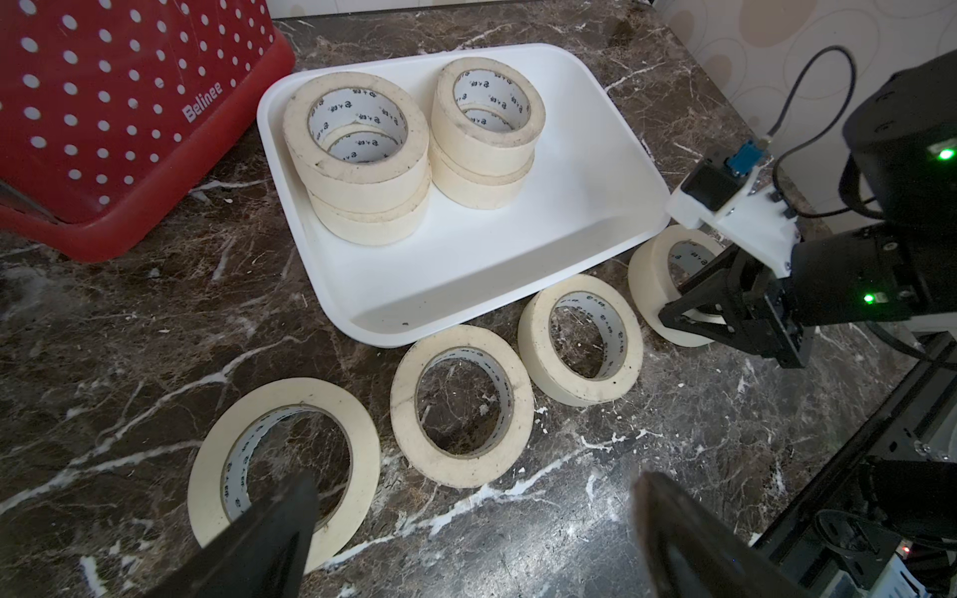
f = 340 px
From where this photo was taken, how far away is the art tape roll seen at (x=470, y=343) in centimeters? Reply in plain English.
The z-distance from the camera to the art tape roll seen at (x=470, y=343) is 28.1 centimetres.

From where this photo was taken, how far away is the marble seen at (x=137, y=341) in centimeters? Reply in plain English.
The z-distance from the camera to the marble seen at (x=137, y=341) is 26.0 centimetres.

For the marble seen at (x=137, y=341), what's the left/right correction for the gripper in centimeters? Reply in plain English.
Lining my fingers up with the marble seen at (x=137, y=341) takes a sideways move of 26.2 centimetres left.

Sideways adjustment for the art tape roll seen at (x=470, y=343) in centimeters? Reply in plain English.
The side offset from the fingertips to the art tape roll seen at (x=470, y=343) works out to 0.4 centimetres left.

